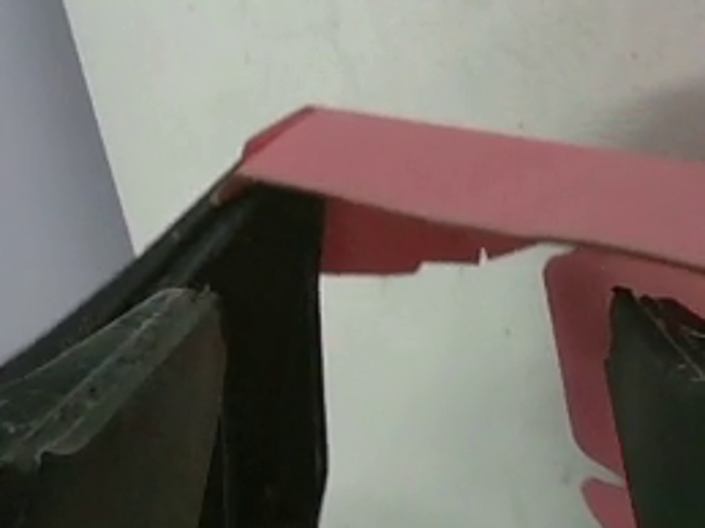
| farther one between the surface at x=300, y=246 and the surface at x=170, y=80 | the surface at x=170, y=80 |
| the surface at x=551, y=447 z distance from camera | 13.6 inches |
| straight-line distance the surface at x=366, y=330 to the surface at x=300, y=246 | 7.7 inches |
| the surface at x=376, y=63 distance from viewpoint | 14.7 inches |
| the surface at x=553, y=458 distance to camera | 13.7 inches |
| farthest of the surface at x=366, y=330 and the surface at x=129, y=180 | the surface at x=129, y=180 |
